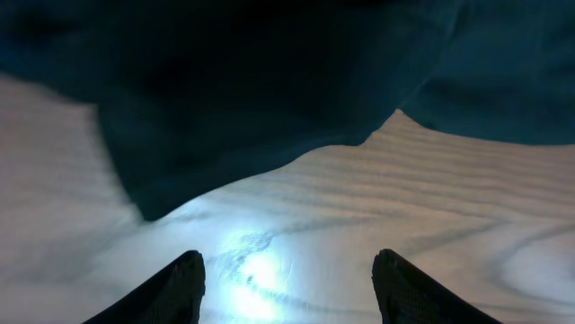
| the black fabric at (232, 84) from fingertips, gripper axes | Left 2.9 cm, up 4.2 cm, forward 8.4 cm |
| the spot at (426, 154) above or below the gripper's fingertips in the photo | Above |
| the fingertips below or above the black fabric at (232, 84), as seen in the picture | Below |
